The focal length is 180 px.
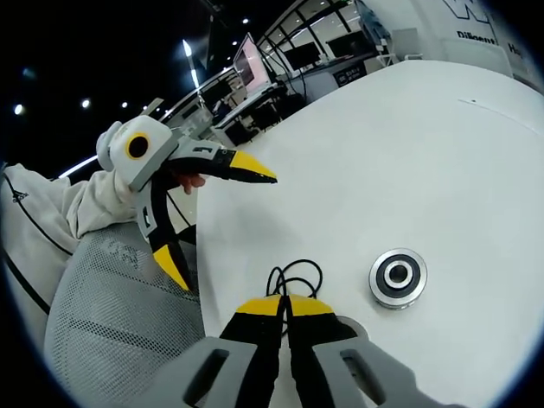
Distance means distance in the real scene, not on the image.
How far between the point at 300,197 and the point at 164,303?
0.879 ft

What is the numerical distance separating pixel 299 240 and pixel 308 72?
2342mm

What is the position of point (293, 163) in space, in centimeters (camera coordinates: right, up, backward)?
(3.7, 6.9, -30.8)

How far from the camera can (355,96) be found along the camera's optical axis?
1.352 ft

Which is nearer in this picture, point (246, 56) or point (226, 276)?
point (226, 276)

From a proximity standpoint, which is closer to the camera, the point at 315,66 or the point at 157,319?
the point at 157,319

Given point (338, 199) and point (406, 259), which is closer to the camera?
point (406, 259)

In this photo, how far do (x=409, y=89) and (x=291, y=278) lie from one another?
0.501 m

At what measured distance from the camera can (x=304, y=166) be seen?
0.930ft

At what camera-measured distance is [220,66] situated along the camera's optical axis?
383.1 centimetres

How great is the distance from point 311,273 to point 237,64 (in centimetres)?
94.6

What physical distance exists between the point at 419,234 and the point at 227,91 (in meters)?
3.734

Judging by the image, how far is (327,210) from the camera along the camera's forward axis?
7.61 inches

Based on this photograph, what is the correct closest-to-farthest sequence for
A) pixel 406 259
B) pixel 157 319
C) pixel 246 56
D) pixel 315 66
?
pixel 406 259 → pixel 157 319 → pixel 246 56 → pixel 315 66

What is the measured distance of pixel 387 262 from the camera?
0.336 feet

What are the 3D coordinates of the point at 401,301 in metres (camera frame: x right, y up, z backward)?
(0.079, -0.059, -0.079)

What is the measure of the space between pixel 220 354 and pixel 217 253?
8.25 inches

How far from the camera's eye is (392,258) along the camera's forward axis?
10.2 cm

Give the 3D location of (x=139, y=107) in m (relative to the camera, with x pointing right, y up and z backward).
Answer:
(-3.386, 2.476, -3.280)

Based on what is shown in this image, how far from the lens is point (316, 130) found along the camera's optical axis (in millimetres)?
363

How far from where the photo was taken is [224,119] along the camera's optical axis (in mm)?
639

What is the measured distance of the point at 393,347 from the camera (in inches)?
2.80

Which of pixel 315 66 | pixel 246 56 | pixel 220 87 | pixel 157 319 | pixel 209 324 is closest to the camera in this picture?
pixel 209 324
